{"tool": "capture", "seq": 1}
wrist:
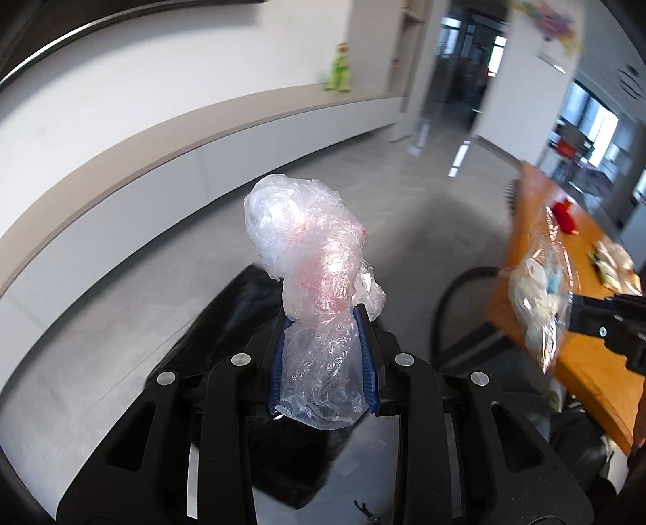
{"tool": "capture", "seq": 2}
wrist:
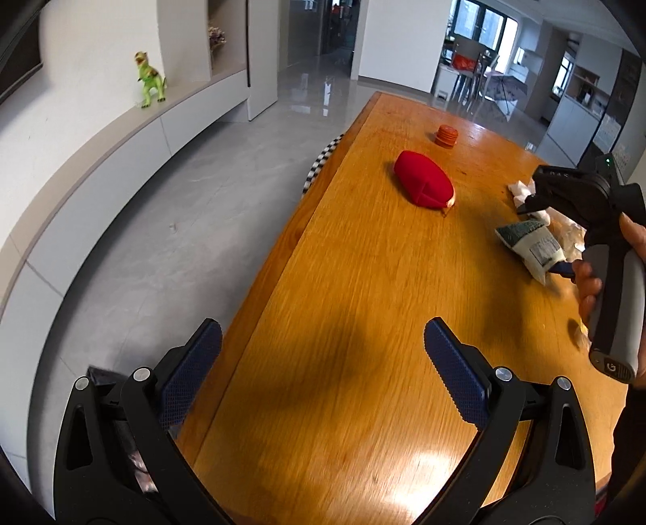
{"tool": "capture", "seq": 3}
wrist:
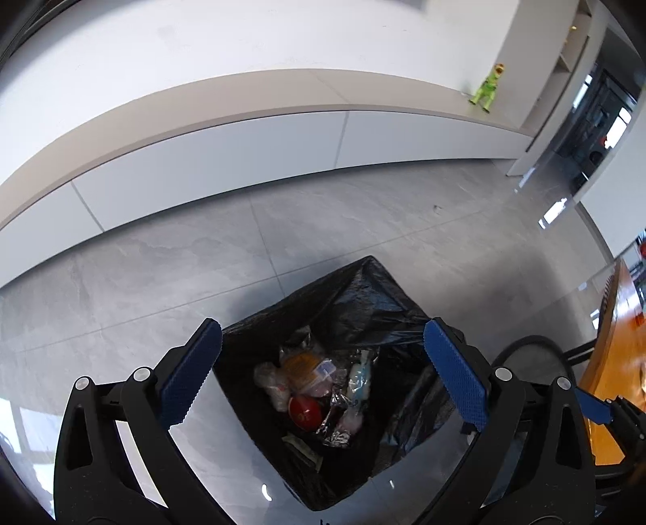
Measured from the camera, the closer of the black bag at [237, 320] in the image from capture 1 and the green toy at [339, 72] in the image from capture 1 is the black bag.
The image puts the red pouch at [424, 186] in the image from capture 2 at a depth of 0.240 meters.
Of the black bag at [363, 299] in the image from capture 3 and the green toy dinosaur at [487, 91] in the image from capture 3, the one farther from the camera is the green toy dinosaur.
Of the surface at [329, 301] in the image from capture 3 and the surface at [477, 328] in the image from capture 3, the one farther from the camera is the surface at [477, 328] in the image from capture 3.
